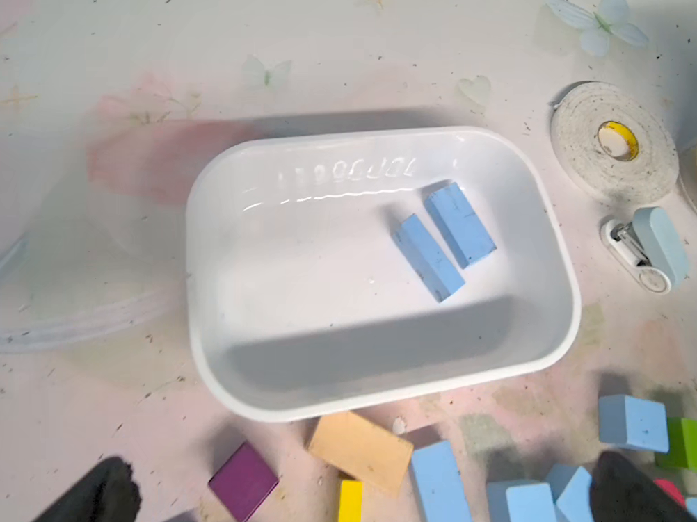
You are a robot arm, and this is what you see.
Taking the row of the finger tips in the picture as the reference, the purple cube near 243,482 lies below it.
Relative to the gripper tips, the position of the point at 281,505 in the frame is lower.
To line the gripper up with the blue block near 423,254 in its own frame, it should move 4.7 centimeters to the right and 10.4 centimeters down.
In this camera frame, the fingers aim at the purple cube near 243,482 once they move down.
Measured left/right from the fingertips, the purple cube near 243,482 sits 6.6 centimeters to the left.
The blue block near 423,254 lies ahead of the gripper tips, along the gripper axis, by 22.5 centimeters.
